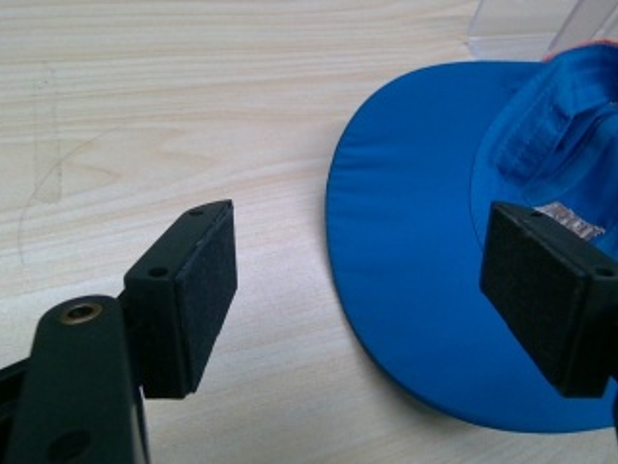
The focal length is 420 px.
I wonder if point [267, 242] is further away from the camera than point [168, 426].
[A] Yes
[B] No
[A]
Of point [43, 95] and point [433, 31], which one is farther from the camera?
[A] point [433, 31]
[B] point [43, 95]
[A]
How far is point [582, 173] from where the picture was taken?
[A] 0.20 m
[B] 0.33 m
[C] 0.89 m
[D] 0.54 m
[A]
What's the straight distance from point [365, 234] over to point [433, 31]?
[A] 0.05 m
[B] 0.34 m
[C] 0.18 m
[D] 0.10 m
[C]
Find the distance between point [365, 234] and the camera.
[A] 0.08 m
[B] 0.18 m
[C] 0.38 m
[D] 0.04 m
[B]
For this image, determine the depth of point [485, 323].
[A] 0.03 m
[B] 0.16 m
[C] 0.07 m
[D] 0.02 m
[B]
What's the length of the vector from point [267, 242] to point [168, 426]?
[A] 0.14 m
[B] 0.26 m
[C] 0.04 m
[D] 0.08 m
[D]
